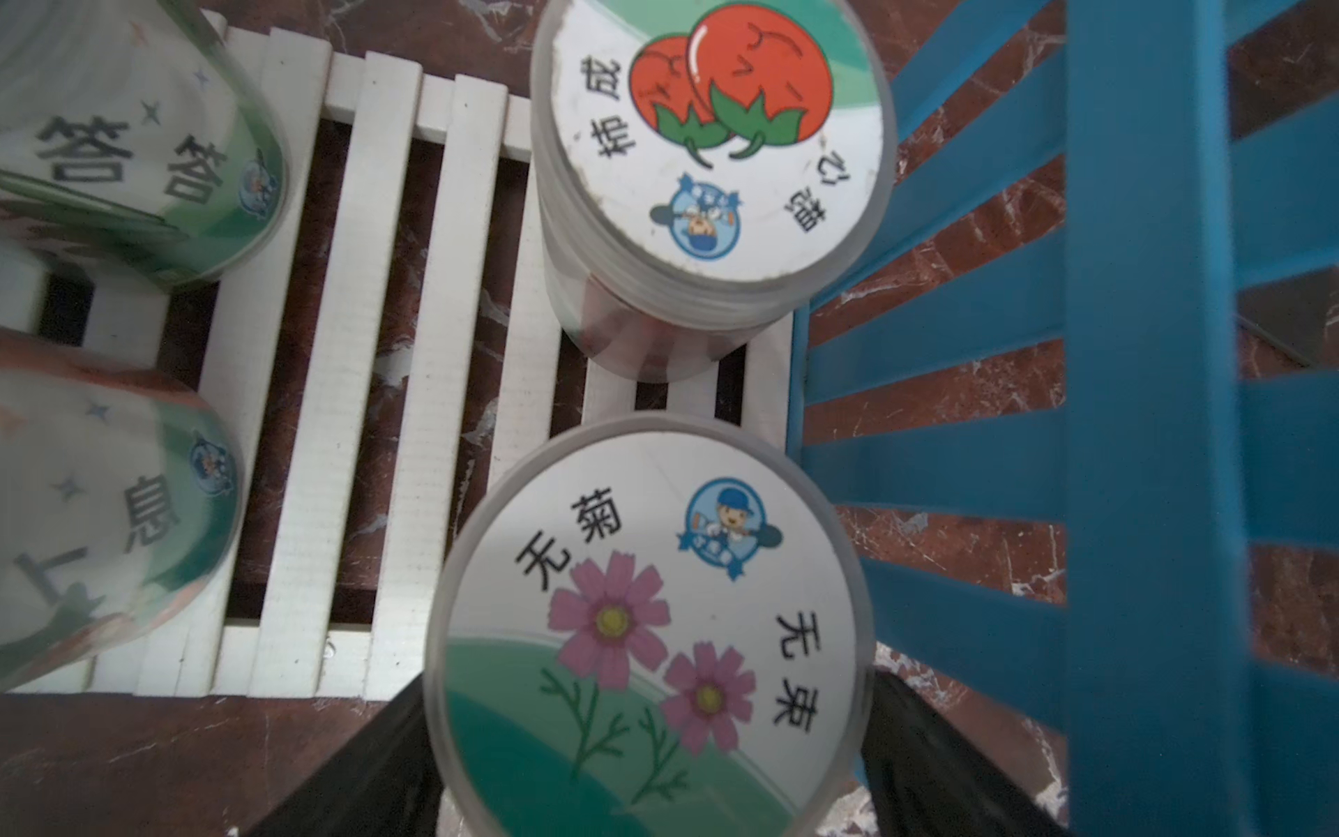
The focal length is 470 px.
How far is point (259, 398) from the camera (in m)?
0.155
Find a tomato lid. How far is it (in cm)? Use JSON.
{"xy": [727, 137], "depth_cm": 10.1}
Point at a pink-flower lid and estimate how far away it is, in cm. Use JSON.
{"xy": [648, 660], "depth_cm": 8.4}
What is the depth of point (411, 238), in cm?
18.3
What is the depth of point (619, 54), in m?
0.098
